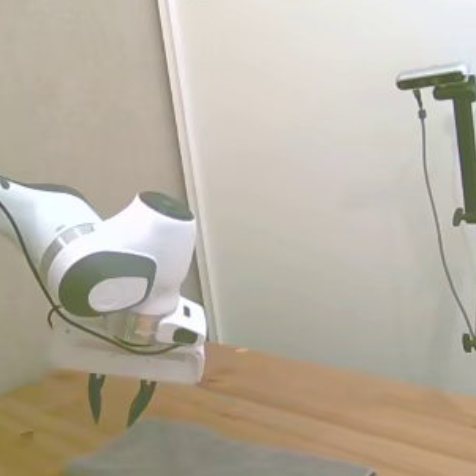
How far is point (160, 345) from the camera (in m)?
0.787
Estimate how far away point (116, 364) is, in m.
0.800
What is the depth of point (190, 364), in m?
0.814
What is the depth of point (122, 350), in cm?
79.4
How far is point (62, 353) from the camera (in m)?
0.782
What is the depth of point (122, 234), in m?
0.667
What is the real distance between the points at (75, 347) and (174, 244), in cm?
20.1
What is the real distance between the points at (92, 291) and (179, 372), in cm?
22.0
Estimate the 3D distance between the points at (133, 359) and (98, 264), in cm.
20.2
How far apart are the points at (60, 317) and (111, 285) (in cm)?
15.2
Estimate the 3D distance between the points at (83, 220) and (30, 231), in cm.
6.1
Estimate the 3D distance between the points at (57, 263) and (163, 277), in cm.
12.4
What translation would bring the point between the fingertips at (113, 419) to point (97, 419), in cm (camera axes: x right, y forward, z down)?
-1.8, -1.8, -0.5
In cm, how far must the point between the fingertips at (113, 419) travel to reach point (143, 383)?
8.7
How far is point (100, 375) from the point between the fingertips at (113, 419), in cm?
9.2
